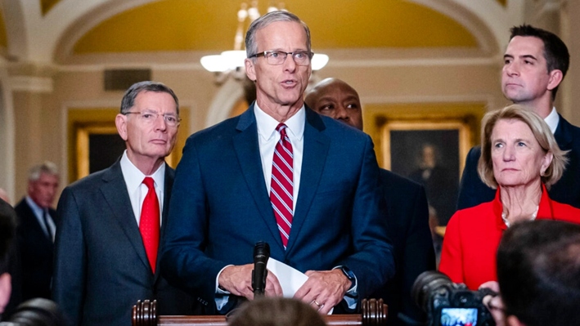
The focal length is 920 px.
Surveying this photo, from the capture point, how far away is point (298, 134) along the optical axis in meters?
2.92

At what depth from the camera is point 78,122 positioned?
13094 mm

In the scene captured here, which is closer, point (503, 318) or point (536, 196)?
point (503, 318)

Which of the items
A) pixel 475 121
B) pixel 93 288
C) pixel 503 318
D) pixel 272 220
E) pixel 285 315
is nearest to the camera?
pixel 285 315

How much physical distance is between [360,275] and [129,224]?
3.87 feet

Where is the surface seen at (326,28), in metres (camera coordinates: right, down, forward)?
(0.51, -1.88, 12.80)

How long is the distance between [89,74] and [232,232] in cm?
1070

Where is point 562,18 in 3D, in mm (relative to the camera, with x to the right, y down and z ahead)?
(2550, -1356, 8594)

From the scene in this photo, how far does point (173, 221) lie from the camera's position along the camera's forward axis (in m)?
2.84

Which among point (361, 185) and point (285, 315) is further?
point (361, 185)

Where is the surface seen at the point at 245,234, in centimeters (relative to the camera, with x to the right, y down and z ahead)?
(-14, 22, 281)

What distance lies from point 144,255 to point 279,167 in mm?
875

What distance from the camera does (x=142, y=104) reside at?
3.64 meters

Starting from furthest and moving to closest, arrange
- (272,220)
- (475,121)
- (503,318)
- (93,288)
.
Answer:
(475,121)
(93,288)
(272,220)
(503,318)

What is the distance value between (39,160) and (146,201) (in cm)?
938

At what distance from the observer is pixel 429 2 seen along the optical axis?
40.8 ft

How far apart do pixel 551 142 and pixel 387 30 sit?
9.91 metres

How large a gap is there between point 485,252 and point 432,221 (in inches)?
209

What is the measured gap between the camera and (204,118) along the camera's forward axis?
12992mm

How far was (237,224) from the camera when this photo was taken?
2.82 meters

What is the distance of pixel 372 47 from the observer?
12898mm

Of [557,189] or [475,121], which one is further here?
[475,121]

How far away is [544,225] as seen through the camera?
4.91 feet
